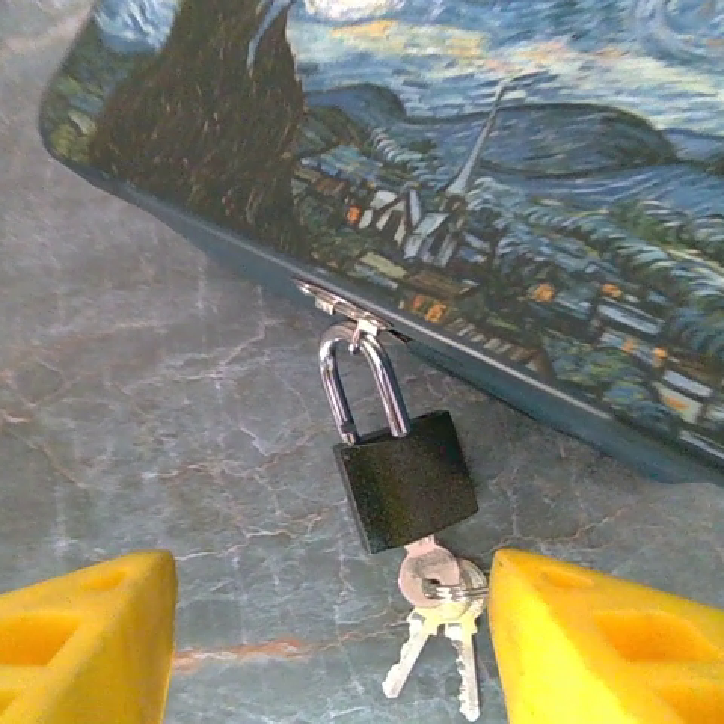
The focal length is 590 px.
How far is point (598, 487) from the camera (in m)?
0.154
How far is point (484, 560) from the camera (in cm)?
15.8
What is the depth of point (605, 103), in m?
0.096
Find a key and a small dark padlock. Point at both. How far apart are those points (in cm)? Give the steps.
Key: at (427, 561), depth ≈ 15.4 cm
Small dark padlock: at (404, 471), depth ≈ 14.8 cm
Offset across the image ≈ 2.6 cm
Depth offset = 15.4 − 14.8 = 0.6 cm
Distance = √(offset across the image² + depth offset²) = √(2.6² + 0.6²) = 2.7 cm
